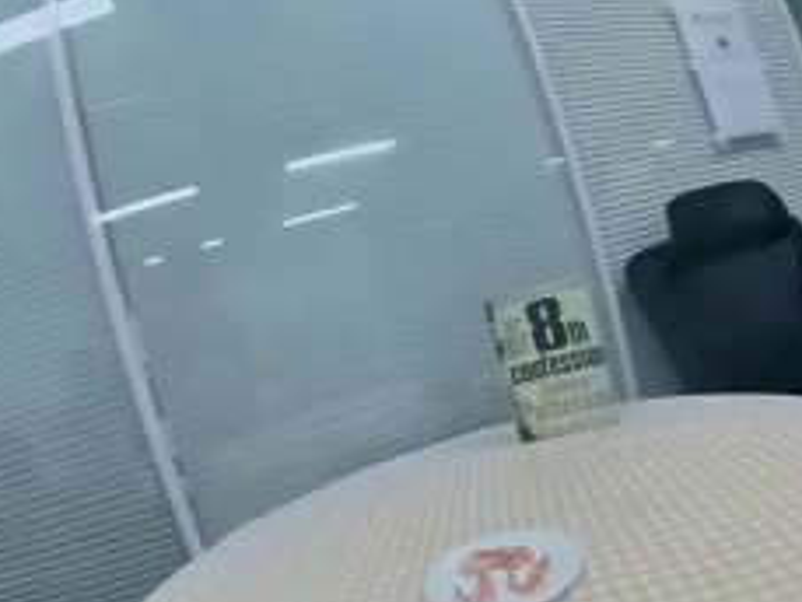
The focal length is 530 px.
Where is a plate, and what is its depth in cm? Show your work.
Pixel: (502, 575)
Edges: (424, 588), (583, 562)
Apparent size = √((583 - 424)² + (588 - 562)²) = 161 px
Actual size ≈ 15.3 cm
Distance = focal length × actual size / apparent size = 530 × 15.3 / 161 = 50.4 cm
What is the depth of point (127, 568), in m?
1.069
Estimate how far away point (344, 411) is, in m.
1.141
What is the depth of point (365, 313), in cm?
114.0
